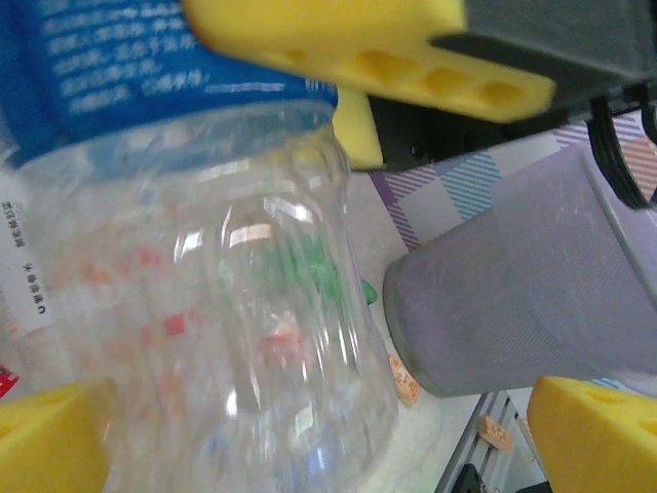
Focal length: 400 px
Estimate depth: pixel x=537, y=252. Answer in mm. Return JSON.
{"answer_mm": 400}

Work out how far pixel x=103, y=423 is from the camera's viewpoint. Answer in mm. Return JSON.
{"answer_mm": 86}

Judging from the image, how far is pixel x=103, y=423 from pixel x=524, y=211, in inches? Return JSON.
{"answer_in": 17.0}

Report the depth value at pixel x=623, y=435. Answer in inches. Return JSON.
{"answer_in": 2.6}

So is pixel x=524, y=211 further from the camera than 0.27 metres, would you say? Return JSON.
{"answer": true}

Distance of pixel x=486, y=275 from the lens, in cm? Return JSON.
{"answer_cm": 45.3}

